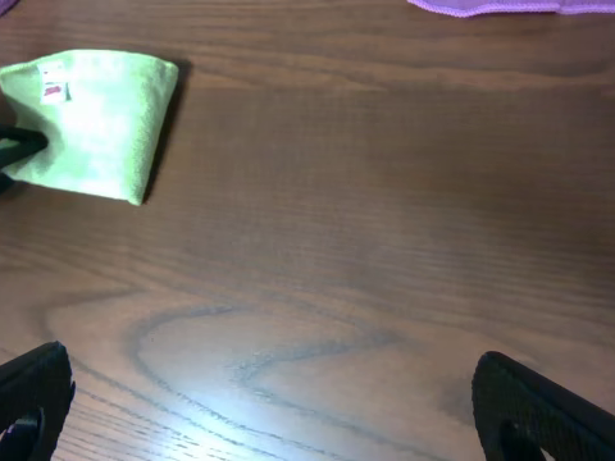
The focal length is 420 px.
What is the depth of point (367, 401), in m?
0.266
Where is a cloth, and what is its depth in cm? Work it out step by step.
Pixel: (100, 127)
Edge pixels: (62, 188), (90, 50)
Size in pixels = √((90 − 62)² + (188 − 50)²) = 141 px
Physical size ≈ 11.7 cm
Distance from the camera = focal length × physical size ÷ size in pixels = 420 × 11.7 ÷ 141 = 34.9 cm
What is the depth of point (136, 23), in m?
0.402
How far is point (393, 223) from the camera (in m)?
0.289
